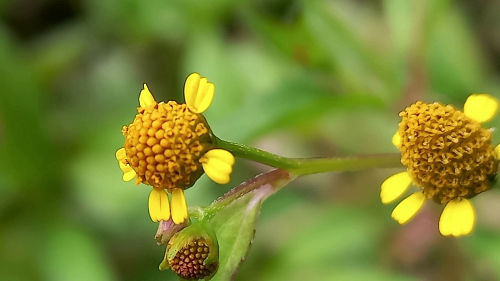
depth at the green bud at (192, 253)	7.7 cm
range the flower stalk at (311, 162) to the green bud at (192, 253)	1.4 cm
